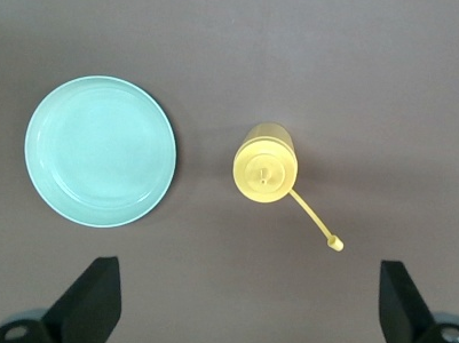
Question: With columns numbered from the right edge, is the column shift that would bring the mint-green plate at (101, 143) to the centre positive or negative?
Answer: negative

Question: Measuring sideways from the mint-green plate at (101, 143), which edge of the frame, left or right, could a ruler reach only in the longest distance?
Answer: right

